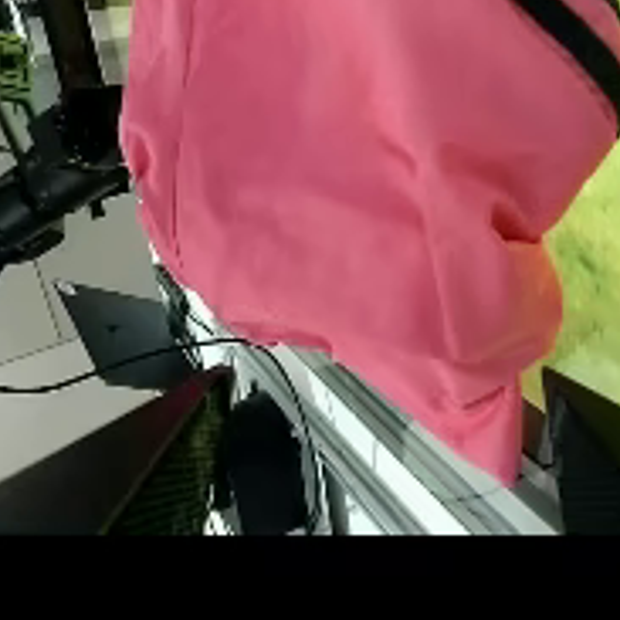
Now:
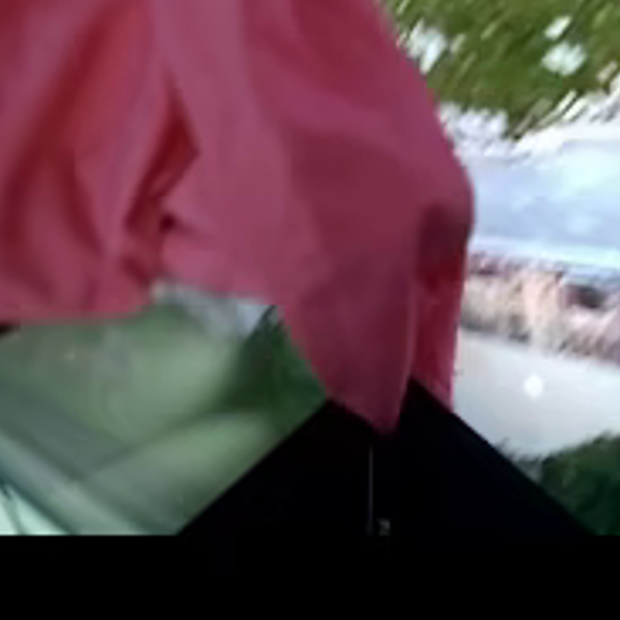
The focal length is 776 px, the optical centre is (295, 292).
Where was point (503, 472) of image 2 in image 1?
on the gripper
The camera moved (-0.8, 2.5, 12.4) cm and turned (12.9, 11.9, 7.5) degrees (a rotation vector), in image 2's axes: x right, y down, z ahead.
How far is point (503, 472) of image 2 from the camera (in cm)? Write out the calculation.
Match in image 1: it moves with the camera, so can't triangulate
Depth ≈ 11.5 cm
